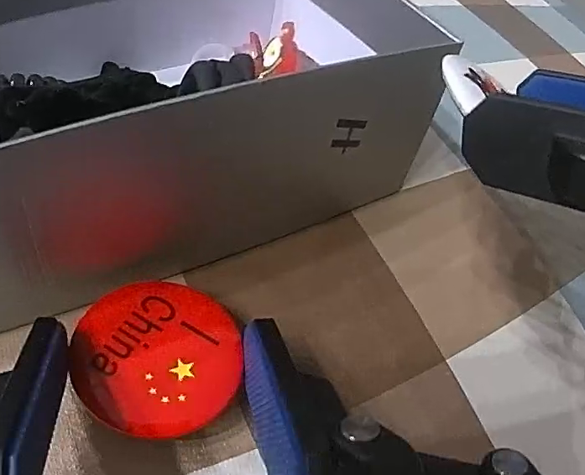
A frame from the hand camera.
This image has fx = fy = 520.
[request] From the camera, how far is the spot at (580, 401)? Give it in inches.
[reply] 6.0 in.
[request] What distance is the spot at (0, 220) from the camera at? Give it in inches.
[reply] 3.7 in.
[request] Compute the norm of the vector from the spot at (250, 125) to the spot at (580, 401). Give it in inches.
[reply] 5.6 in.
[request] What's the distance to the spot at (390, 466) from the camera position? Give it in inches.
[reply] 3.0 in.
